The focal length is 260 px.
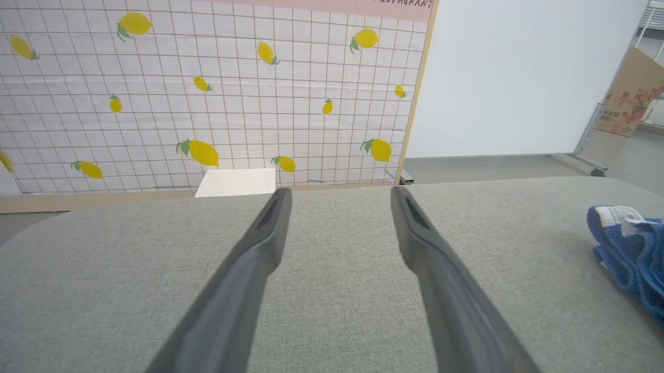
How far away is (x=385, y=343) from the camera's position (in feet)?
0.626

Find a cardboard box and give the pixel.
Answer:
(630, 98)

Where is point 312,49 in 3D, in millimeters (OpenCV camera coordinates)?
(-47, -362, 722)

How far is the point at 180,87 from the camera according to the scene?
2.314 ft

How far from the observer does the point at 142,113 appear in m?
0.721

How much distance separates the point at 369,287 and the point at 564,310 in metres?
0.179

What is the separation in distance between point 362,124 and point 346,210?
0.569 metres

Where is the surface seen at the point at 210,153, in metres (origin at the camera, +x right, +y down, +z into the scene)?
(-0.380, -0.077, 0.819)

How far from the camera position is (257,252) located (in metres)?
0.084

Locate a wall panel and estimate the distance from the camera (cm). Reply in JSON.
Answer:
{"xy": [208, 94], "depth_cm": 72.9}

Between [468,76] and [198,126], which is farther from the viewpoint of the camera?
[468,76]

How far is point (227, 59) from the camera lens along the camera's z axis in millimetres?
693

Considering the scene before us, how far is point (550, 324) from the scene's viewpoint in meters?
0.207

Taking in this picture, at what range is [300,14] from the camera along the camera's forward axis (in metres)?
0.673

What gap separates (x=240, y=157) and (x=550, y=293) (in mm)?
814

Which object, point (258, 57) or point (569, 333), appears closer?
point (569, 333)

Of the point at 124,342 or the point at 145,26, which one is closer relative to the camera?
the point at 124,342

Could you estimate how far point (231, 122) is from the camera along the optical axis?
0.782m

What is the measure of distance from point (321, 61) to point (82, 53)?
2.025ft
